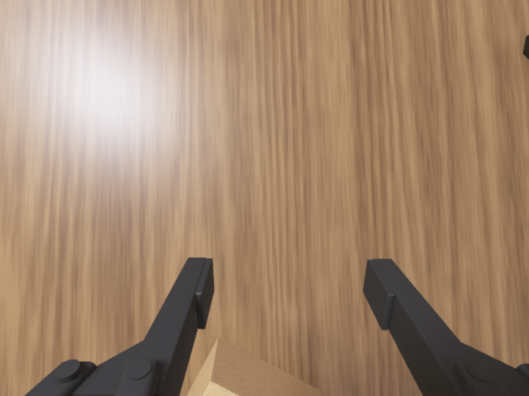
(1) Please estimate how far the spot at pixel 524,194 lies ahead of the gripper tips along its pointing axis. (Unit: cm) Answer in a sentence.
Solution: The spot at pixel 524,194 is 16.2 cm ahead.
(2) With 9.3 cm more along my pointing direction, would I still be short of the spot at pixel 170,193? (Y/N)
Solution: Y
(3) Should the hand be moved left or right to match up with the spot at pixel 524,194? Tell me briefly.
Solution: right
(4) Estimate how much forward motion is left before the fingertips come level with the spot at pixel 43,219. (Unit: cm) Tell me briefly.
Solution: Looks like 11.9 cm.
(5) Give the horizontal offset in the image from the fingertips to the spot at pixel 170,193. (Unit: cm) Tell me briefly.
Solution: From here, 8.6 cm to the left.
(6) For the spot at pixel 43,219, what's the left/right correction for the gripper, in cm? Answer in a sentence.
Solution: I'd say 18.3 cm to the left.
